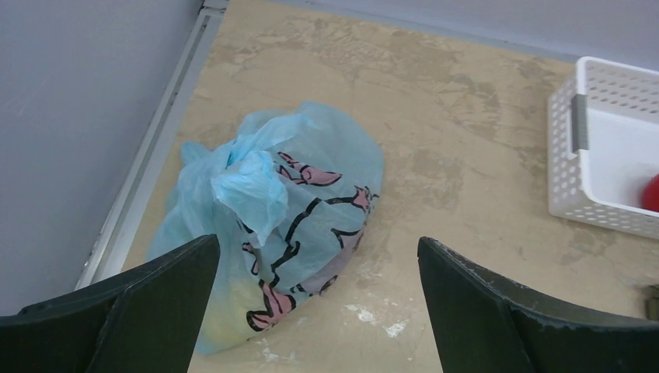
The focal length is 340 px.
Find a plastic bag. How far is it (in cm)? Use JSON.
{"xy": [284, 209], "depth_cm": 24.2}
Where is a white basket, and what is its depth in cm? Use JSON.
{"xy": [602, 109], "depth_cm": 49.9}
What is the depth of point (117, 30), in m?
0.404
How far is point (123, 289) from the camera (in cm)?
8.5
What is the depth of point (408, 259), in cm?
41.0
